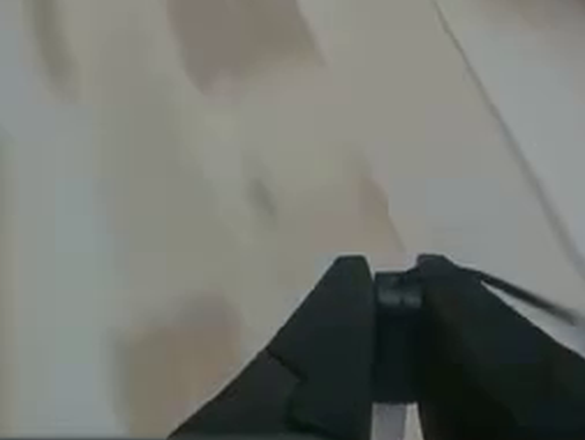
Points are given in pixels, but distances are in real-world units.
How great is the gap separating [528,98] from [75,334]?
0.154m

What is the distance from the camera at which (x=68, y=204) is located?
0.250 m

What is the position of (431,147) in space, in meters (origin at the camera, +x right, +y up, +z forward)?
(0.043, 0.023, 0.227)

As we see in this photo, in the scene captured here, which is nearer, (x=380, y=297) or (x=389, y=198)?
(x=380, y=297)

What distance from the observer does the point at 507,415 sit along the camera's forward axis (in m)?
0.064

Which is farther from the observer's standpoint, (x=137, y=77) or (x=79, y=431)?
(x=137, y=77)

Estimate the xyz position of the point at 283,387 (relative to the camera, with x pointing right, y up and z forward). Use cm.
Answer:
(-0.1, -1.5, 6.8)

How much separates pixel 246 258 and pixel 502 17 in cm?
11.8

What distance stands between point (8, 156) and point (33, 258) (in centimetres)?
4.6

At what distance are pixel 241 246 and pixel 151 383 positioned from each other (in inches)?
1.82

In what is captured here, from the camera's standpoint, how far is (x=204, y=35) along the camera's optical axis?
10.74 inches

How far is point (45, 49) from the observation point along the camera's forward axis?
0.950ft

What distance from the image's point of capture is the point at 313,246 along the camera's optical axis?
0.221 meters

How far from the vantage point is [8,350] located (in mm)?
229

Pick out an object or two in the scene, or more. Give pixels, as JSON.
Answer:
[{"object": "thin strand", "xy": [523, 297]}]

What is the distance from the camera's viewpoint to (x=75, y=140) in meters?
0.263

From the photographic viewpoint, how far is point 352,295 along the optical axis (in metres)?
0.090
